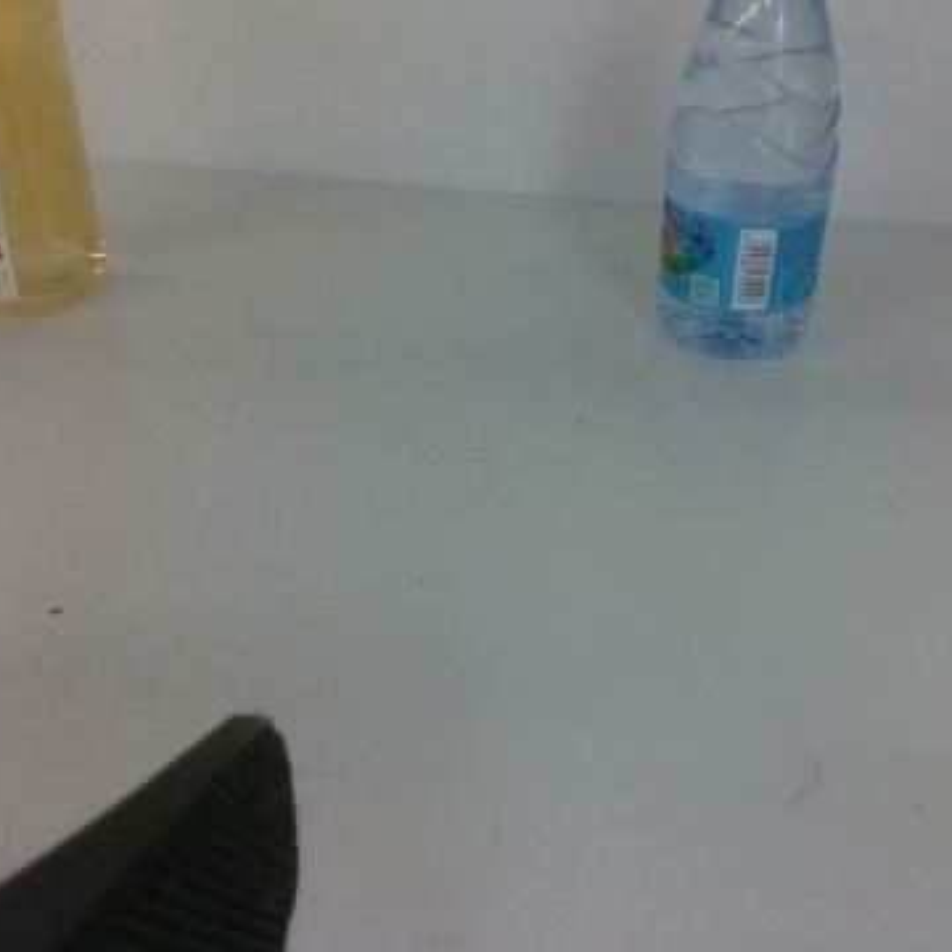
<question>Which way and how far, horizontally and vertically, to line the fingers up with the bottle @ (x=754, y=133)?</question>
<answer>About 5.2 centimeters right and 4.1 centimeters up.</answer>
<question>How far is it, along the gripper's heading, from the fingertips to the bottle @ (x=754, y=133)?</question>
<answer>Around 35.5 centimeters forward.</answer>
